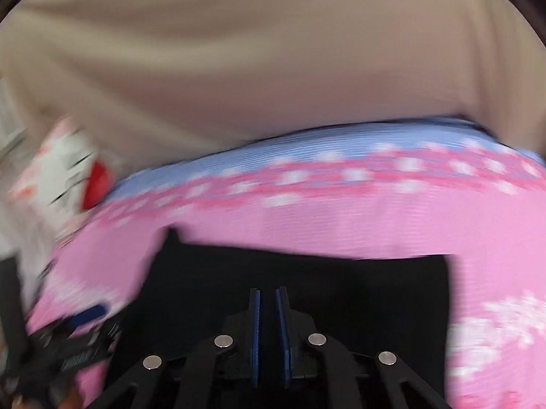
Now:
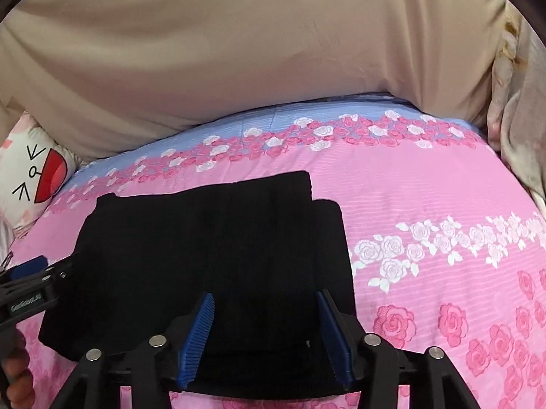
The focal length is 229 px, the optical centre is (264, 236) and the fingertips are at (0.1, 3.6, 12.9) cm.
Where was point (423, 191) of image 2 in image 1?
[513, 250]
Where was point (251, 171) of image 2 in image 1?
[336, 214]
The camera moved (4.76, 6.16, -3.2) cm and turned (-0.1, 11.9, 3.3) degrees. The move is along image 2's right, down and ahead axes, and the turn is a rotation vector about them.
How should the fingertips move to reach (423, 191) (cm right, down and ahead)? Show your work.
Match in image 1: (513, 250)
Lens distortion: too large to triangulate
Estimated depth ≈ 23.3 cm
Right of the camera ≈ 20.0 cm
Down from the camera ≈ -5.7 cm
From the fingertips = (right, down, depth) − fingertips = (20.0, -5.7, 23.3) − (0.1, 3.6, 12.9) = (19.9, -9.3, 10.4) cm
Would the fingertips close on that exact spot? no
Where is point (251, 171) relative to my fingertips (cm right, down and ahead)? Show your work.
Match in image 1: (336, 214)
Lens distortion: small
Corrected for the turn = (336, 214) rotated by (0.1, -11.9, -3.3) degrees = (285, 212)
Disparity in y = 212 − 171 = 41 px
Pixels from centre = 212 − 236 = -24 px
Depth = (focal length × move down − pixels from centre × move ahead) ÷ disparity = (229 × 6.16 − (-24) × (-3.2)) ÷ 41 = (1410.64 − 76.8) ÷ 41 = 1333.84 ÷ 41 = 32.5 cm
Right of the camera ≈ -1.8 cm
Down from the camera ≈ -9.5 cm
From the fingertips = (right, down, depth) − fingertips = (-1.8, -9.5, 32.5) − (0.1, 3.6, 12.9) = (-1.9, -13.1, 19.6) cm
Would the fingertips close on that exact spot? no
